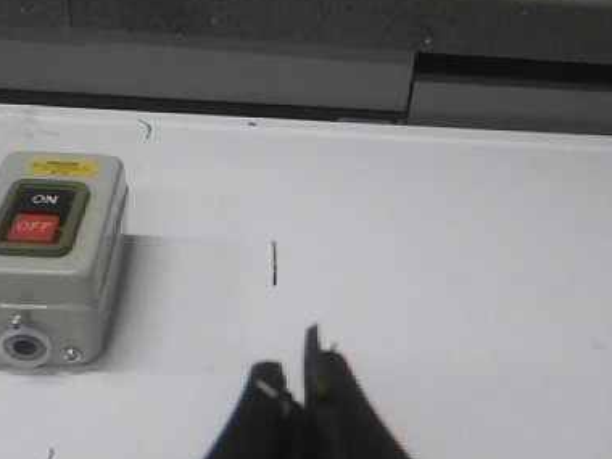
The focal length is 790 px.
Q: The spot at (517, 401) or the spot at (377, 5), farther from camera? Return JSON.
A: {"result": "spot at (377, 5)"}
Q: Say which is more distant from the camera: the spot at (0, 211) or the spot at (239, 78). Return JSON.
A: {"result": "spot at (239, 78)"}
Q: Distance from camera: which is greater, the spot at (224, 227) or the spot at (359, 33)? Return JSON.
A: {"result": "spot at (359, 33)"}
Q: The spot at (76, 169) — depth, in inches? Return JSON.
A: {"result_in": 14.4}
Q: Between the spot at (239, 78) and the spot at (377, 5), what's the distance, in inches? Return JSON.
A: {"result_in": 4.2}
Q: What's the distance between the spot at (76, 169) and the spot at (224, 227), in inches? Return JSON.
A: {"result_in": 3.6}
